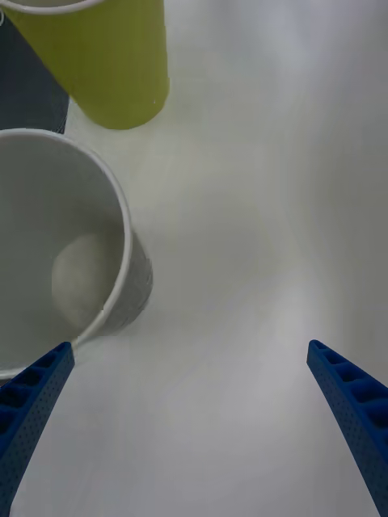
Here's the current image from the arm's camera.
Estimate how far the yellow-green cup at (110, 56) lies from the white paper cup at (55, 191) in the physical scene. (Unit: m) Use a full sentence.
The yellow-green cup at (110, 56) lies at a distance from the white paper cup at (55, 191) of about 0.171 meters.
